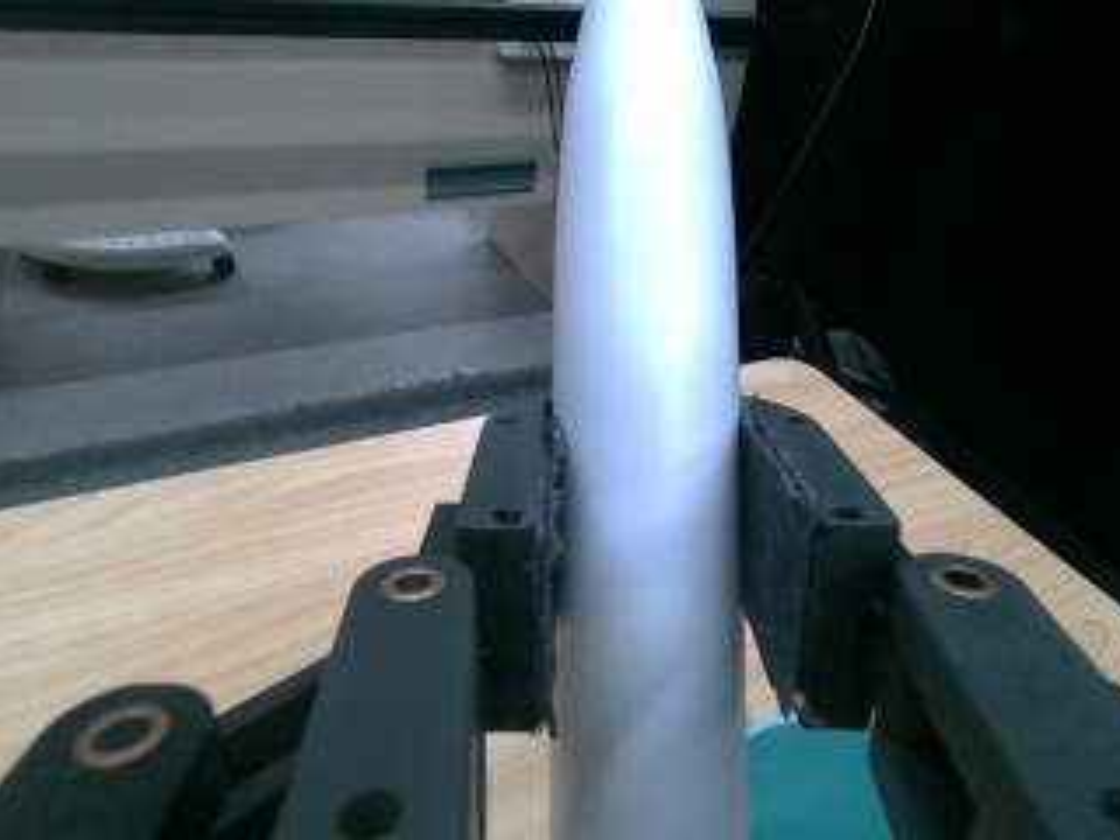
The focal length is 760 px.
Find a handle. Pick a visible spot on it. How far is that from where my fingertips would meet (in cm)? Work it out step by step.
Where the fingertips would meet: at (632, 470), depth ≈ 11.4 cm
Handle: at (649, 435), depth ≈ 9.2 cm
Ahead = object depth - fingertip depth = 9.2 - 11.4 = -2.2 cm
Right of the fingertips ≈ 0.0 cm
Down from the fingertips ≈ -0.6 cm
Straight-line distance = sqrt(ahead^2 + right^2 + down^2) = sqrt((-2.2)^2 + 0.0^2 + (-0.6)^2) = 2.3 cm
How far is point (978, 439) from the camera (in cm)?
121.8
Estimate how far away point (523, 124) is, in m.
1.365
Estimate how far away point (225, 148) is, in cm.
118.6
